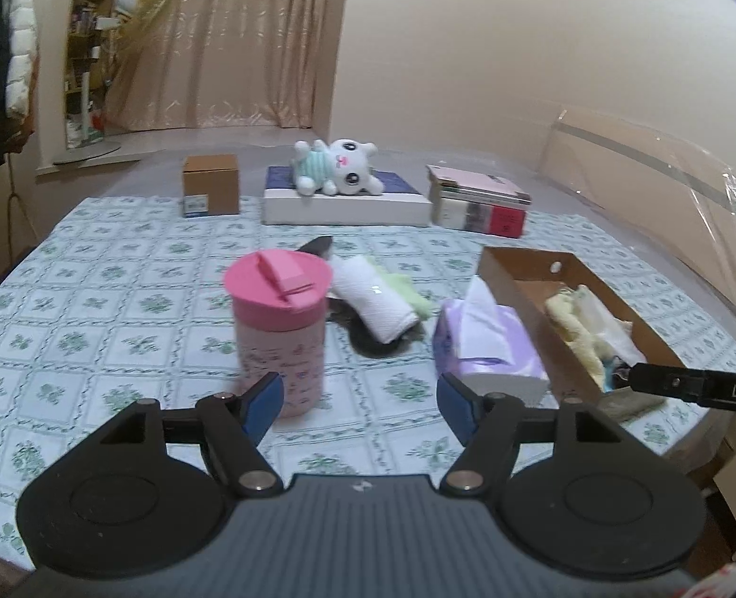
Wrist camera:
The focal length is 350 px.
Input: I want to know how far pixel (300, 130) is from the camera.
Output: roughly 190.1 cm
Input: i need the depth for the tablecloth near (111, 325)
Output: roughly 36.6 cm
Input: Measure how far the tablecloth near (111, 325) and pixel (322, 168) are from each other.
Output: roughly 48.6 cm
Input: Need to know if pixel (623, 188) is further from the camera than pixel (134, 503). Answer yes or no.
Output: yes
